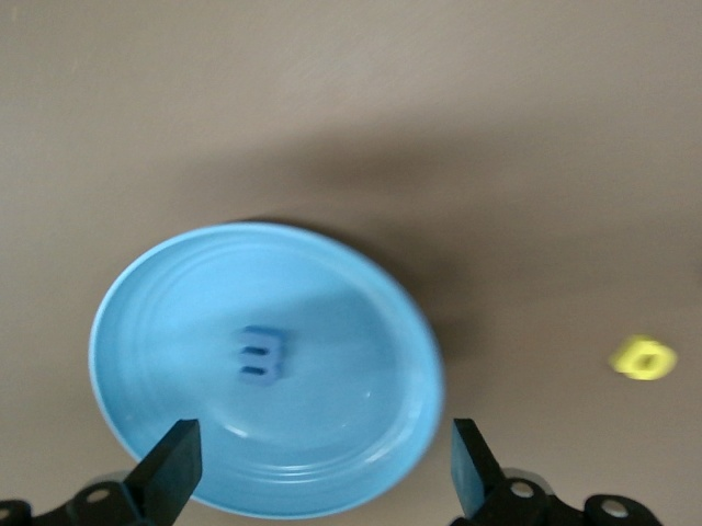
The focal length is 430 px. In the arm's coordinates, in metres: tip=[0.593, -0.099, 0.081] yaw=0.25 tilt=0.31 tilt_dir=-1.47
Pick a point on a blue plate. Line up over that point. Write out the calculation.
Blue plate: pixel (155, 318)
Spot straight below the gripper: (342, 321)
Offset right in the image ≈ -0.107 m
Offset up in the image ≈ 0.002 m
Image right, in the arm's axes = (cos(yaw), sin(yaw)) = (cos(0.25), sin(0.25)) = (0.969, 0.247)
Image up, in the arm's axes = (-sin(yaw), cos(yaw)) = (-0.247, 0.969)
Move = offset right * image right + offset up * image up = -0.107 * (0.969, 0.247) + 0.002 * (-0.247, 0.969) = (-0.104, -0.024) m
New position = tip + move = (0.593, -0.099) + (-0.104, -0.024) = (0.489, -0.123) m
Distance to move = sqrt((-0.104)^2 + (-0.024)^2) = 0.107 m
Lined up already (within 0.02 m)? 0.107 >= 0.02, so no
